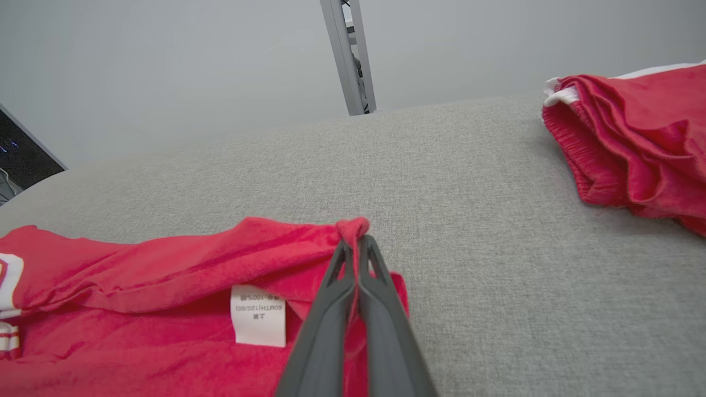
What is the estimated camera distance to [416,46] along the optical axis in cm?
50.1

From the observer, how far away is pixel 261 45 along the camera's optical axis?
0.532 m

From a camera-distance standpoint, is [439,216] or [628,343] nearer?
[628,343]

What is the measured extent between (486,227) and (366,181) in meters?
0.097

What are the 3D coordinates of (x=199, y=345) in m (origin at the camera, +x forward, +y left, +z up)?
(0.134, 0.076, -0.075)

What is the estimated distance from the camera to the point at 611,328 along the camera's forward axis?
0.114 meters

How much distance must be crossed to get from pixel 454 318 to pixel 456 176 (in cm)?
10.9

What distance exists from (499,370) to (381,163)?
0.167 metres

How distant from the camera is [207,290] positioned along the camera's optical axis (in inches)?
5.08

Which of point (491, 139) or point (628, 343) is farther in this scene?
point (491, 139)

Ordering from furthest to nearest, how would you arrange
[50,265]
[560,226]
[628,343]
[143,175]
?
[143,175], [50,265], [560,226], [628,343]

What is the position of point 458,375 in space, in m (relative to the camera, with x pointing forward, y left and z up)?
(0.116, -0.047, -0.077)

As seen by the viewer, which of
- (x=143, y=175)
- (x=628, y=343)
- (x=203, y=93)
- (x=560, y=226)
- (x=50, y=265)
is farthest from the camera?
(x=203, y=93)

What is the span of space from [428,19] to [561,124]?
38.9 centimetres

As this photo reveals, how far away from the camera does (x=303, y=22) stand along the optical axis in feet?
1.637

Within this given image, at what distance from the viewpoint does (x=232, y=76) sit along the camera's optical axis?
1.899ft

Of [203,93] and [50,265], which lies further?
[203,93]

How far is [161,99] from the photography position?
2.046ft

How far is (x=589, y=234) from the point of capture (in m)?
0.147

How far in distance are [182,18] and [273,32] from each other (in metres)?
0.175

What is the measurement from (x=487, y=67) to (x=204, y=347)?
1.946ft

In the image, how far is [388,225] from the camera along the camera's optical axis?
183 mm

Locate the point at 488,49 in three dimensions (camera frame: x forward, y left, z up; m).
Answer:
(0.482, -0.251, 0.273)
